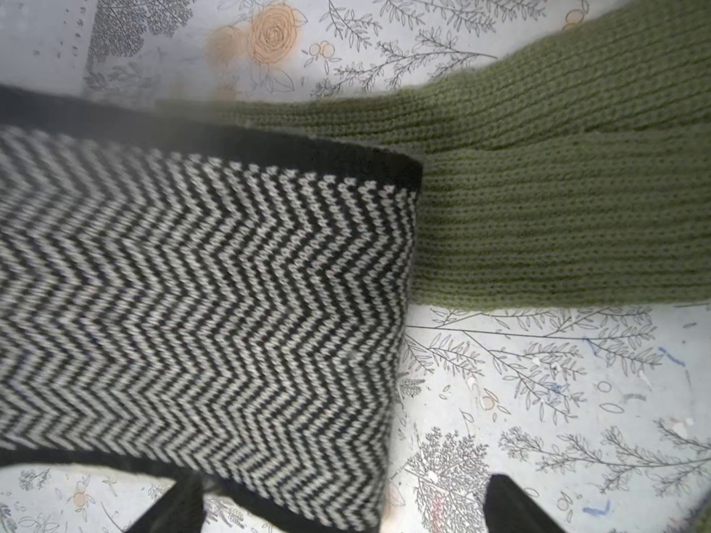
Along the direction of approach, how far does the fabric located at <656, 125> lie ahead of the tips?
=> Approximately 0.138 meters
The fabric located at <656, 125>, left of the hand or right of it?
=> Right
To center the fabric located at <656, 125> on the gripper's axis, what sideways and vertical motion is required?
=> Right: 0.163 meters, then up: 0.084 meters
